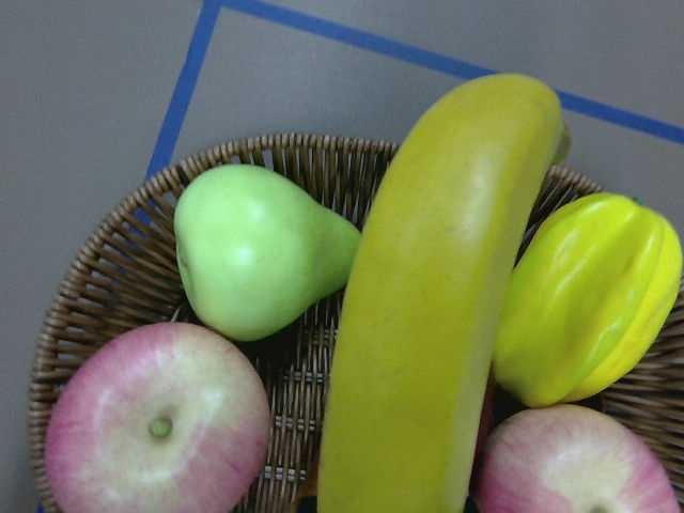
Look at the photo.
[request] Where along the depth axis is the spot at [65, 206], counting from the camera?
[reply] I'd say 0.259m.
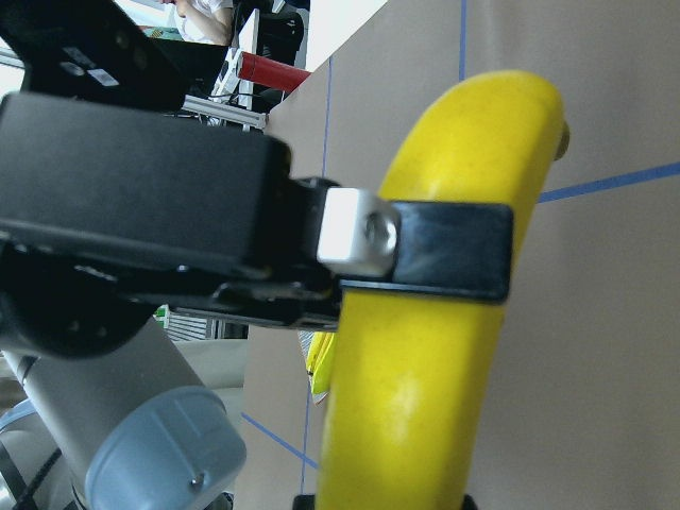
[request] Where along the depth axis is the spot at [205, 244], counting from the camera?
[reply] I'd say 0.098m.
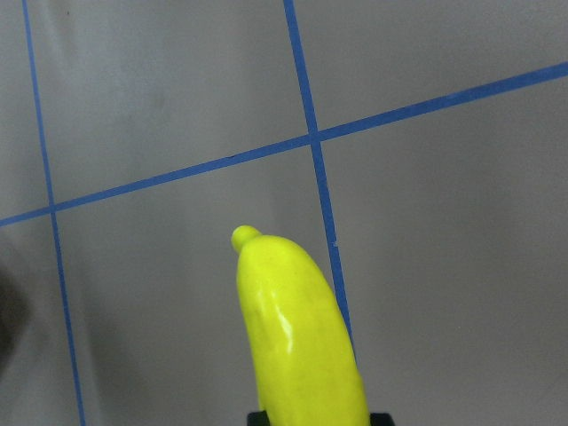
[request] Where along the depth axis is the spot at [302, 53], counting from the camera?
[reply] I'd say 0.396m.
